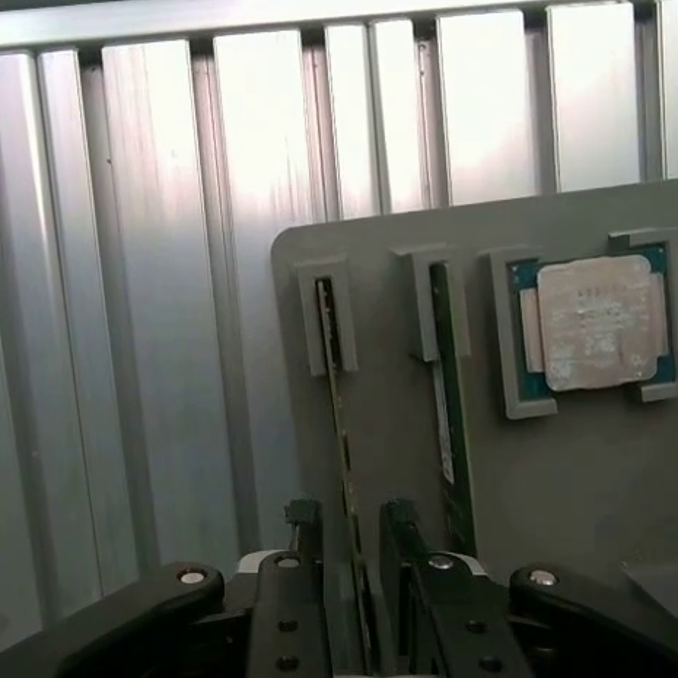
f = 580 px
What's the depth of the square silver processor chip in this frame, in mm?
188 mm
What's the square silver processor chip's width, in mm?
41 mm
